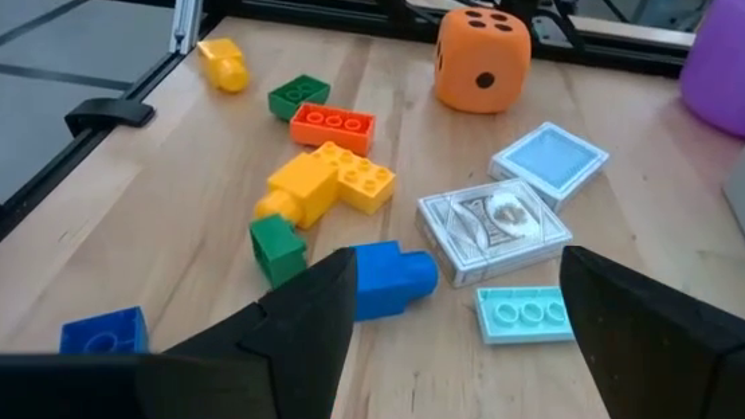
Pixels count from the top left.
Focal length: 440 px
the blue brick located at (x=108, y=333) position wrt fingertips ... left: 15.7 cm / down: 8.0 cm / forward: 7.0 cm
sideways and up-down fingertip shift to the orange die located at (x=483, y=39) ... right: 4.8 cm / up: 4.3 cm
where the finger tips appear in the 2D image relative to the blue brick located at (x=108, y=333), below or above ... above
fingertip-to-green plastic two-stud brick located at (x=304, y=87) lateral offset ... left: 11.3 cm
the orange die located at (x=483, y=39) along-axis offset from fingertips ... 31.1 cm
